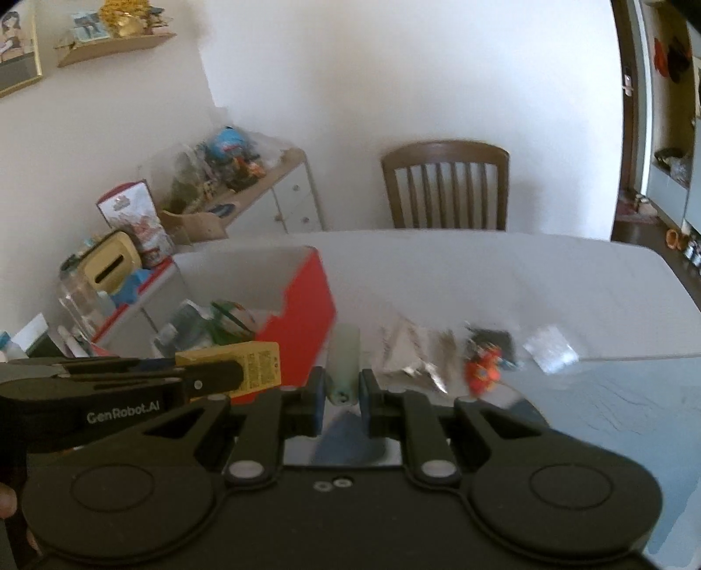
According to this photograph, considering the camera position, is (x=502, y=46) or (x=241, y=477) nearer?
(x=241, y=477)

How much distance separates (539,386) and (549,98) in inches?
41.99

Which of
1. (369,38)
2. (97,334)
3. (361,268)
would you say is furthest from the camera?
(369,38)

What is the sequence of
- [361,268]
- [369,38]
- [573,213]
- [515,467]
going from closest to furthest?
[515,467]
[361,268]
[369,38]
[573,213]

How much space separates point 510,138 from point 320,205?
0.818m

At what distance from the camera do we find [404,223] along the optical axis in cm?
119.7

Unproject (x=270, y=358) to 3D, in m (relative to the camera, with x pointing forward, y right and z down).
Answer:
(0.233, -0.054, 0.042)

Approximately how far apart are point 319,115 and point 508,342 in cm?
109.7

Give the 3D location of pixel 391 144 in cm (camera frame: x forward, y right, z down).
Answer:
(110.5, 17.5, -57.4)

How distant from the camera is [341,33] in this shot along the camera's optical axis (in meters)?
0.861

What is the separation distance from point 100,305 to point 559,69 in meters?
1.421

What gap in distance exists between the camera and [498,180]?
0.976 m

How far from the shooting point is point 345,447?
0.976ft

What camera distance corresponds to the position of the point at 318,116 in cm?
109.6

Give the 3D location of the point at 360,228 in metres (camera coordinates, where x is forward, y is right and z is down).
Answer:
(1.366, 0.069, -0.303)

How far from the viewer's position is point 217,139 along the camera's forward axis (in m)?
1.101

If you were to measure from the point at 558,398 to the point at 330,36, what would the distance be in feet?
4.014

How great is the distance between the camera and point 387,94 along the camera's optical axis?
3.230 feet

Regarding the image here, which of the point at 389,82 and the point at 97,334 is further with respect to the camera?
the point at 389,82

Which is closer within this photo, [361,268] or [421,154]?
[361,268]

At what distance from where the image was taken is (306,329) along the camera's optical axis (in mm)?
372

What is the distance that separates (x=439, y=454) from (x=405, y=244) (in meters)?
0.530

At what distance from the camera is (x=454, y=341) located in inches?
13.45
